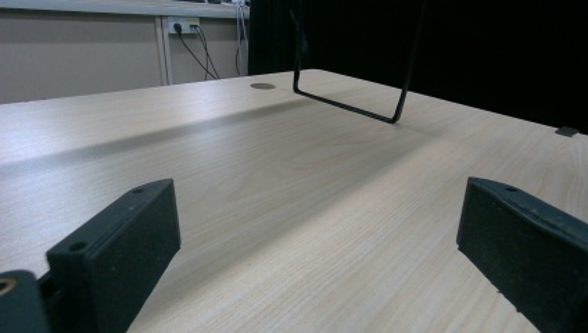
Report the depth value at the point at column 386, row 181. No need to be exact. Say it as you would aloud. two hundred eighty-four millimetres
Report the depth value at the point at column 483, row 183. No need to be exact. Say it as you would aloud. eighty-five millimetres
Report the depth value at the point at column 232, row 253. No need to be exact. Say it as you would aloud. one hundred eighty-six millimetres
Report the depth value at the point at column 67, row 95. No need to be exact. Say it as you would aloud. one thousand three hundred sixty-eight millimetres
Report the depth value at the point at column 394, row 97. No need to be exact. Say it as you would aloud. five hundred sixty-nine millimetres
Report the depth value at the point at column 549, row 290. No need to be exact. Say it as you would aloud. sixty-five millimetres
